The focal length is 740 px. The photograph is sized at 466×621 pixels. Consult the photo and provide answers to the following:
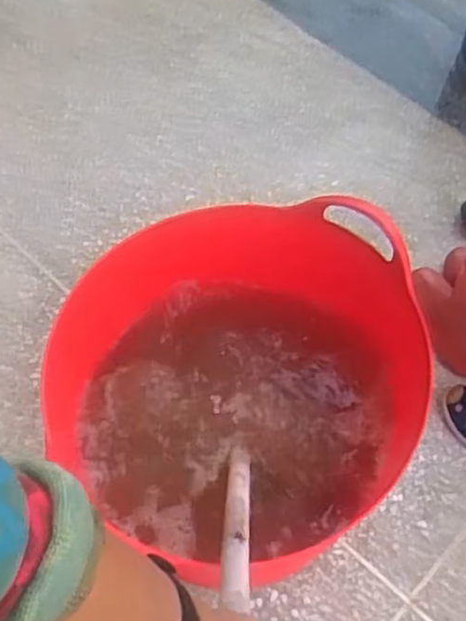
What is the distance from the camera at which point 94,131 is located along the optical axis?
1610 millimetres

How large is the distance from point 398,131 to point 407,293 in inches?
30.52

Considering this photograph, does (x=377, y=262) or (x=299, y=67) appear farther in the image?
(x=299, y=67)

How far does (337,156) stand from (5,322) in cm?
77.1

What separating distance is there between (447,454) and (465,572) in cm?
19.5

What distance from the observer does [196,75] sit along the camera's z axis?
1723 millimetres

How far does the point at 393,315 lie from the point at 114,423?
0.407 metres

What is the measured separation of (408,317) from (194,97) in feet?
2.947

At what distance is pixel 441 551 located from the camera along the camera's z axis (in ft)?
3.862

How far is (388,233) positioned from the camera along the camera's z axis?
96.5 cm

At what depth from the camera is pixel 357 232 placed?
98.1 centimetres

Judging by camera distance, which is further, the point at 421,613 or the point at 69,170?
the point at 69,170

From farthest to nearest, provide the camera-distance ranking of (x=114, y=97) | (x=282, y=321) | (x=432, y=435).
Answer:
(x=114, y=97) > (x=432, y=435) > (x=282, y=321)

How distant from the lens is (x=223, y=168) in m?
1.556

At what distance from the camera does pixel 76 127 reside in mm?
1619

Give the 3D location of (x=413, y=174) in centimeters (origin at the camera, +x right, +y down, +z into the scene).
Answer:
(38.9, -29.3, 160.1)

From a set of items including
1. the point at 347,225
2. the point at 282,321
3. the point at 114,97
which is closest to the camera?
the point at 347,225

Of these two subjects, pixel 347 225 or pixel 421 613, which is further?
pixel 421 613

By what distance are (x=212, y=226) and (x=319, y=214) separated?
14.4 centimetres

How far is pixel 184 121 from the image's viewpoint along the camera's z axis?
64.60 inches

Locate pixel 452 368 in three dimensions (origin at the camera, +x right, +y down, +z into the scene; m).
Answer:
(0.393, 0.104, 1.329)

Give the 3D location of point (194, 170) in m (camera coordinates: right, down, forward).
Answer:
(-0.081, -0.293, 1.566)

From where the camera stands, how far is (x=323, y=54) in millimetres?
1789
